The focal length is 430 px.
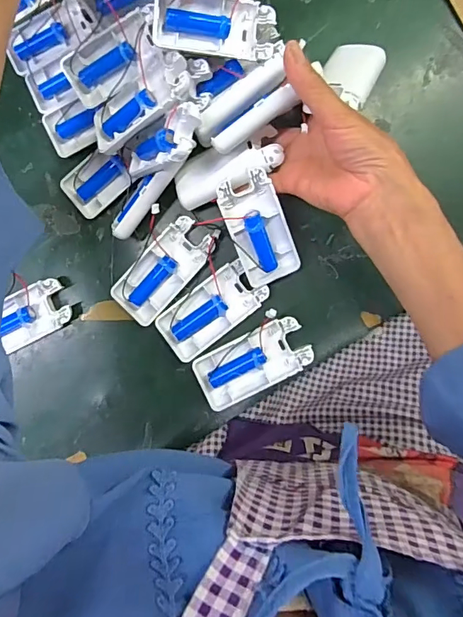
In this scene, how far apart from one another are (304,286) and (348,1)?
25.8 cm

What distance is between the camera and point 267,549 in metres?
0.241

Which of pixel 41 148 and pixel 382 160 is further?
pixel 41 148

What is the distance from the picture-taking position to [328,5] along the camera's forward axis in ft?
1.147

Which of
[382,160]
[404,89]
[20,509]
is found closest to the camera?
[20,509]

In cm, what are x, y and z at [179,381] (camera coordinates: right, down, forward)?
(-4.7, 5.8, 39.9)

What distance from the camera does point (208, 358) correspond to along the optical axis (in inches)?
14.93

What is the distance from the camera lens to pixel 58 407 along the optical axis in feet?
1.311

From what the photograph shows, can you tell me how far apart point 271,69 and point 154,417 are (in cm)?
30.2

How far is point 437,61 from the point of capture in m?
0.352

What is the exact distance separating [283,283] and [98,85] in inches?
9.03

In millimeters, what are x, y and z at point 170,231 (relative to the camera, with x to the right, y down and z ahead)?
(-54, -70, 371)

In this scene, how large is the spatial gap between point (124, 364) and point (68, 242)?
0.397 feet

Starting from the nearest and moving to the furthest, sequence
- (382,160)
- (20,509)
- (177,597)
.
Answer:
(20,509) < (177,597) < (382,160)

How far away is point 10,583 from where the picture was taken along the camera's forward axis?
18.0cm

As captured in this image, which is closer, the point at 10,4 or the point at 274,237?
the point at 10,4

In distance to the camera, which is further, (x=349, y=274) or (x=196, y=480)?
(x=349, y=274)

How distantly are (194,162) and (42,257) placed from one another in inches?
6.49

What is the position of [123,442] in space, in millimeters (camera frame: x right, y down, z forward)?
(-96, 110, 402)

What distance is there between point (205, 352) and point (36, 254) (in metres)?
0.175

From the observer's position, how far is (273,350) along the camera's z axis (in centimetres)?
38.4

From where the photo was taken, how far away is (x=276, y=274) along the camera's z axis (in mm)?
367

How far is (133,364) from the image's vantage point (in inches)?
15.74
